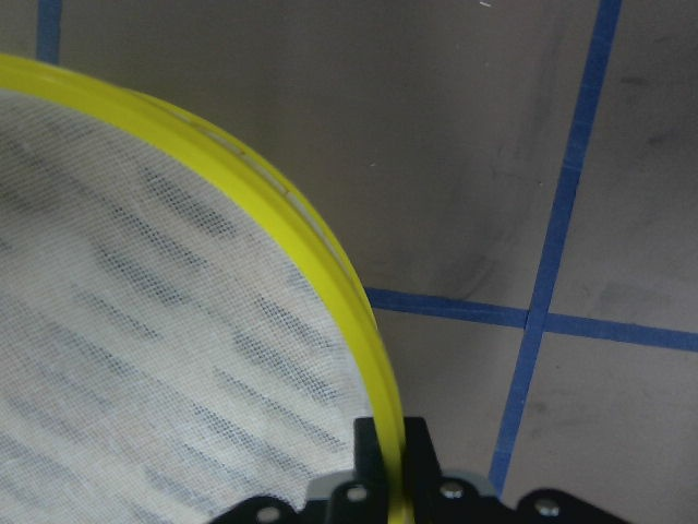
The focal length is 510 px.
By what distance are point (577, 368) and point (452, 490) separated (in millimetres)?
178

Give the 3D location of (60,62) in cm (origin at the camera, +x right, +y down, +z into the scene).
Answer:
(-12.8, -8.8, 22.2)

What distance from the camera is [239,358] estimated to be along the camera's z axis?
0.157m

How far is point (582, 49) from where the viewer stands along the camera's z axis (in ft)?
0.750

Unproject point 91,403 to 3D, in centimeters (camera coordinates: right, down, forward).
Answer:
(-8.3, 4.5, 16.2)

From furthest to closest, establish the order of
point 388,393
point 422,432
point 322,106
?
1. point 322,106
2. point 422,432
3. point 388,393

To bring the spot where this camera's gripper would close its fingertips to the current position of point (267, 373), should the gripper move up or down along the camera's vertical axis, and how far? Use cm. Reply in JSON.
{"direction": "up", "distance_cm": 2.3}

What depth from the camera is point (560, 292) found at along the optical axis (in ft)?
0.831

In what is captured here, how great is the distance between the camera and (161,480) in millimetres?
168

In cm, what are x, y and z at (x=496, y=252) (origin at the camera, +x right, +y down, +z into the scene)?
(7.1, -0.5, 24.8)

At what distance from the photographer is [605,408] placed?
0.881ft

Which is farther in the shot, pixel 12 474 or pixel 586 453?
pixel 586 453

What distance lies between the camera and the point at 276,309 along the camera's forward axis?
151 millimetres

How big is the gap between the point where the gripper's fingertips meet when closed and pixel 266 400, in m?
0.041

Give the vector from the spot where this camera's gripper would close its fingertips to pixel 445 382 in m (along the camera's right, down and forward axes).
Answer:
(0.037, 0.005, 0.102)

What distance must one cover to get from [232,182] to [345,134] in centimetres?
13.3

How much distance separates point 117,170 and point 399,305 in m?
0.151

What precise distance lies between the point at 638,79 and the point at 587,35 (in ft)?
0.105

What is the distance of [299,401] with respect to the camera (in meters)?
0.157

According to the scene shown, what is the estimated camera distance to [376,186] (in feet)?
0.784

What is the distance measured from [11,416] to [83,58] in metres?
0.152

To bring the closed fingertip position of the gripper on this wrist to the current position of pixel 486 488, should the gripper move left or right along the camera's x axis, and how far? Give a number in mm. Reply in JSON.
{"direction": "right", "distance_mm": 19}

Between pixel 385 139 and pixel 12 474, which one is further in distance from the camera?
pixel 385 139

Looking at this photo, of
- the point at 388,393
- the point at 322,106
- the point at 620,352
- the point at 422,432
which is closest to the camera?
the point at 388,393

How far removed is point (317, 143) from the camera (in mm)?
234

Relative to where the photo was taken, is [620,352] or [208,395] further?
[620,352]
